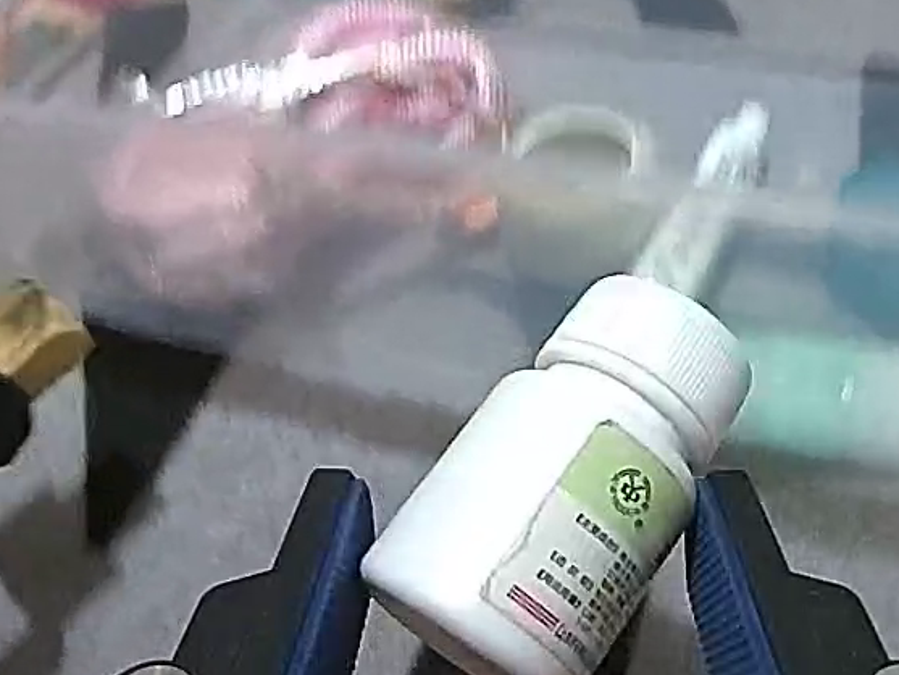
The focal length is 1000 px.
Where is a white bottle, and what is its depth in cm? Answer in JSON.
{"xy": [535, 536], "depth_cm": 10.2}
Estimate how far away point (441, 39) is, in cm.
26.7
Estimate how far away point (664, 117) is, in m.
0.280
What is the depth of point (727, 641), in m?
0.094
